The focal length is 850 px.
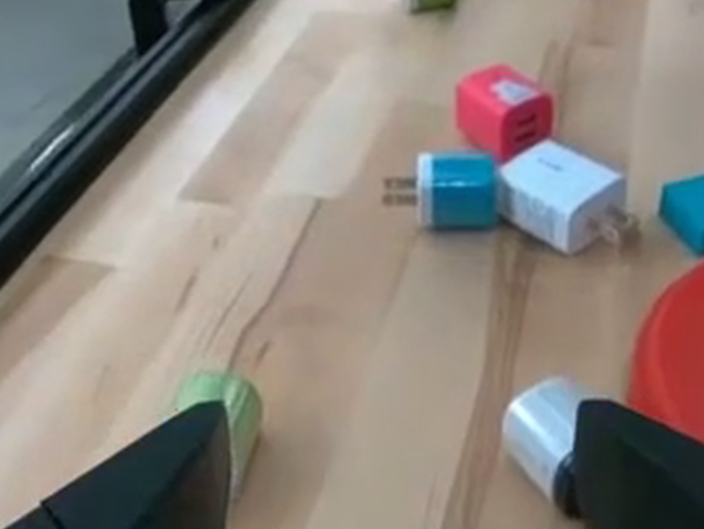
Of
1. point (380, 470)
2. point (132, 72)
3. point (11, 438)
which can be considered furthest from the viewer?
point (132, 72)

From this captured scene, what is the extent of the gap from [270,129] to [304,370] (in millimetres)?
189

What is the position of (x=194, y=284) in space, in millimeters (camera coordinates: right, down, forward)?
(-72, 9, 385)

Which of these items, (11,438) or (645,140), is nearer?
(11,438)

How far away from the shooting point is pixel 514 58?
51.5cm

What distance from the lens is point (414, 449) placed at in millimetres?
304

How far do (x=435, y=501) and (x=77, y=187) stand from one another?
0.875 ft

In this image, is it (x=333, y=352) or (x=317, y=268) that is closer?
(x=333, y=352)

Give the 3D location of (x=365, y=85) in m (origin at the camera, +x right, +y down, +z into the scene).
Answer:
(0.007, -0.107, 0.509)

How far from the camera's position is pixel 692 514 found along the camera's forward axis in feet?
0.257

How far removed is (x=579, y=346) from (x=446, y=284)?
0.213 ft

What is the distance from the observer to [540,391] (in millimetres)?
280

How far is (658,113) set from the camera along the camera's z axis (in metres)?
0.454

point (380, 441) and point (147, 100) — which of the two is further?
point (147, 100)

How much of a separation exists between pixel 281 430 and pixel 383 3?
0.370m

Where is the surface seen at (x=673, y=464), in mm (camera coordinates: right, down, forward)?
(32, 20, 85)

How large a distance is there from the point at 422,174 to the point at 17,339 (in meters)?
0.194

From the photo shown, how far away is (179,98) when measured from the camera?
52.1cm

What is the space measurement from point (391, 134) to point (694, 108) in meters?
0.162

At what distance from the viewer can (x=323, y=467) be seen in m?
0.302

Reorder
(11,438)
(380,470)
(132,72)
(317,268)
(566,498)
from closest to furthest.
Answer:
(566,498) < (380,470) < (11,438) < (317,268) < (132,72)

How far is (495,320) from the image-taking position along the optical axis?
349 millimetres

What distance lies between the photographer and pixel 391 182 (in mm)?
427
